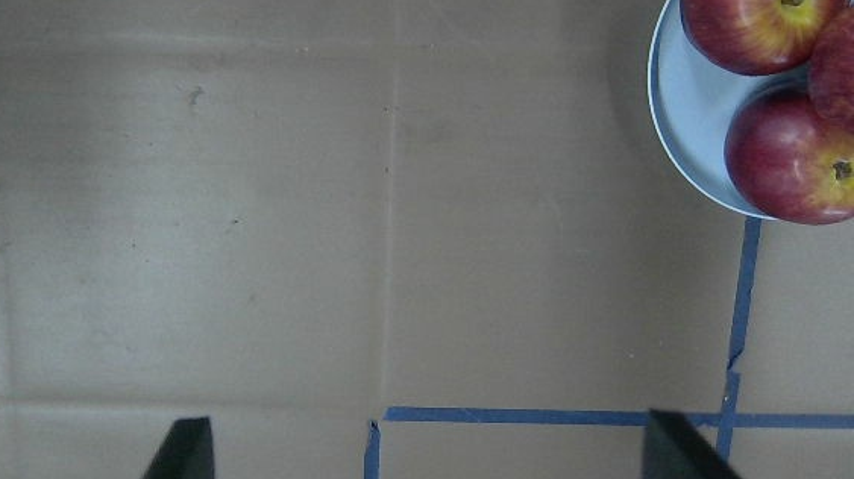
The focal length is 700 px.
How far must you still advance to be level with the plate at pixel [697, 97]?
27.5 cm ahead.
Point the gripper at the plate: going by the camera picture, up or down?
Up, toward the plate.
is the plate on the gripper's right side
Yes.
